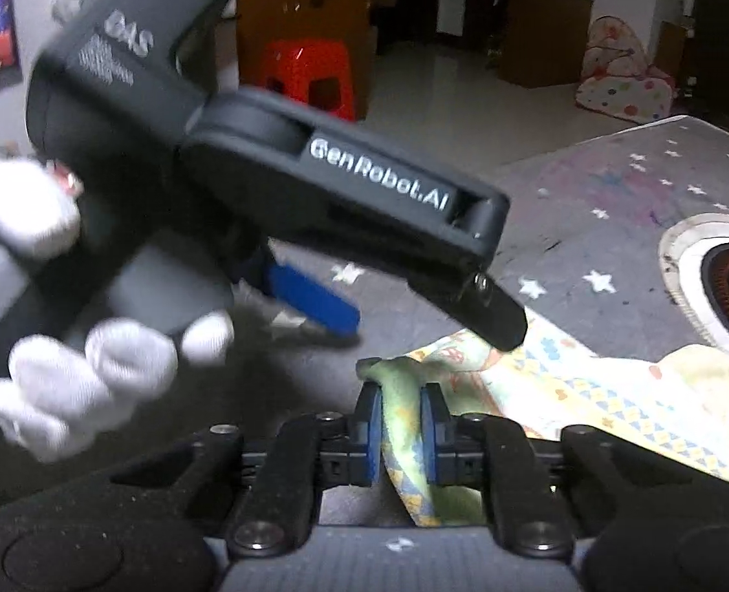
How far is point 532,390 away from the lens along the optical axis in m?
0.223

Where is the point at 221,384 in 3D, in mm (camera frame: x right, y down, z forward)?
(-77, 48, 248)

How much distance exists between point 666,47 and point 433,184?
4493mm

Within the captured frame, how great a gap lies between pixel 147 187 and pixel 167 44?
41mm

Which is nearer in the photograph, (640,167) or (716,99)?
(640,167)

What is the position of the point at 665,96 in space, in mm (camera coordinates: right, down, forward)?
(2064, -1374, 2633)

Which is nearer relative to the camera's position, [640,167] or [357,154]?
[357,154]

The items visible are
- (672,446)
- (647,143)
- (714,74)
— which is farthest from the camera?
(714,74)

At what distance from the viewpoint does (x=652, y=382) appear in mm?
213

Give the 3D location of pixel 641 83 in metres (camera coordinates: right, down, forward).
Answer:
(1.889, -1.458, 2.667)

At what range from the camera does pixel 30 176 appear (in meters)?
0.110

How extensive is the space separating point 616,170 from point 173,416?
0.522 meters

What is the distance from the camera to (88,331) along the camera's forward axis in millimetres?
122

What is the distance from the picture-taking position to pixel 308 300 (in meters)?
0.235

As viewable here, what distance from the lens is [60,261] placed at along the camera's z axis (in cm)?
11.9

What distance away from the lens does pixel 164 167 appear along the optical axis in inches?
4.51

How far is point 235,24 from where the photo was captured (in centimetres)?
169.0

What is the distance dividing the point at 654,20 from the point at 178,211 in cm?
439.2

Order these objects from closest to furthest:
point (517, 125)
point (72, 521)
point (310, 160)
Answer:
point (72, 521) → point (310, 160) → point (517, 125)

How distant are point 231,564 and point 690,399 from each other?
0.788 ft

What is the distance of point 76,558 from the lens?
46 mm

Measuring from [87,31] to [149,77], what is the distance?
0.023 metres

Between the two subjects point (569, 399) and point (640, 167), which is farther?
point (640, 167)
